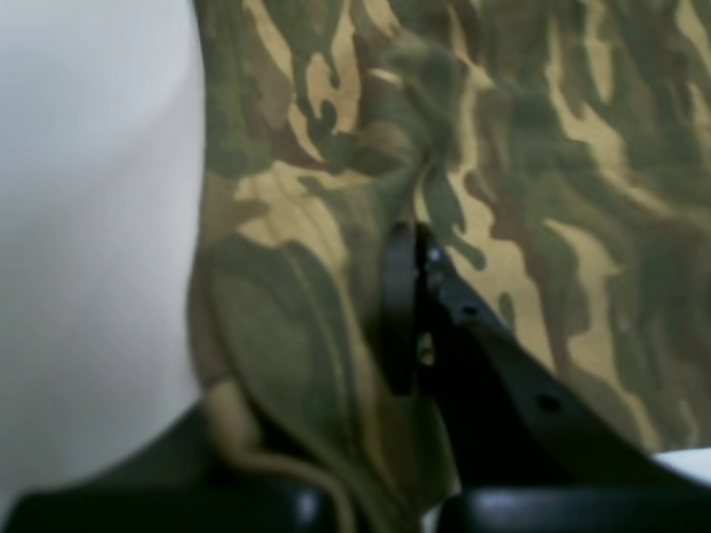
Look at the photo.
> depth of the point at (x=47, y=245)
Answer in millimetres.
Maybe 178 millimetres.
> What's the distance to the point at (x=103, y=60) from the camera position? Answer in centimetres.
Approximately 18.7 centimetres.
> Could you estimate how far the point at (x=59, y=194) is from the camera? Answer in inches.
I'd estimate 7.1 inches.
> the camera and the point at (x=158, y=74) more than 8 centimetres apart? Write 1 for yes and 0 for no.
1
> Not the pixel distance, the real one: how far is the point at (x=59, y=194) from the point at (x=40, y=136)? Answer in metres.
About 0.028 metres apart.
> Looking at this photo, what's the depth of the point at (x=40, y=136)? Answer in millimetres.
I'd say 184 millimetres.
